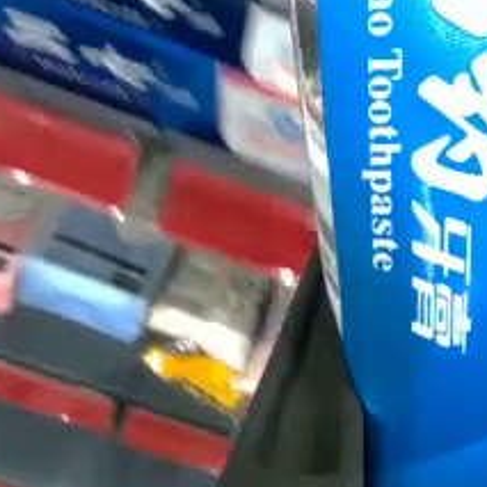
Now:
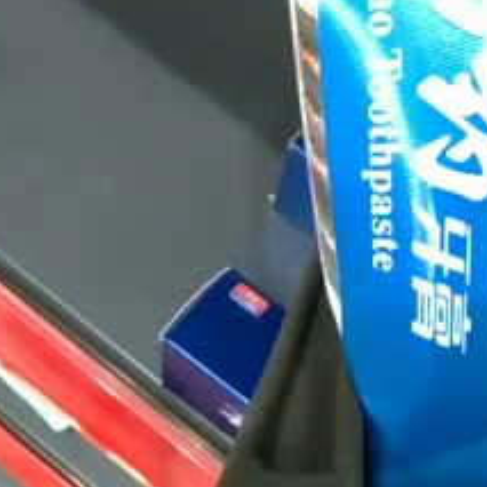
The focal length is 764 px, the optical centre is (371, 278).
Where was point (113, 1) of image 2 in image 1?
out of view
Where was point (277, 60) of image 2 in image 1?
out of view
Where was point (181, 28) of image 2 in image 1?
out of view
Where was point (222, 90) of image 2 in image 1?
out of view
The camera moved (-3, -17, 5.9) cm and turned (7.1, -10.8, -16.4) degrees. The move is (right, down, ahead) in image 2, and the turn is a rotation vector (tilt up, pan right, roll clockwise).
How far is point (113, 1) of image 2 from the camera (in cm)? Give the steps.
Same point in image 1: out of view, so can't triangulate
Depth by eye ≈ 41.3 cm
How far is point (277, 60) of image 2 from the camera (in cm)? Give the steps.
Same point in image 1: out of view, so can't triangulate
Depth by eye ≈ 42.7 cm
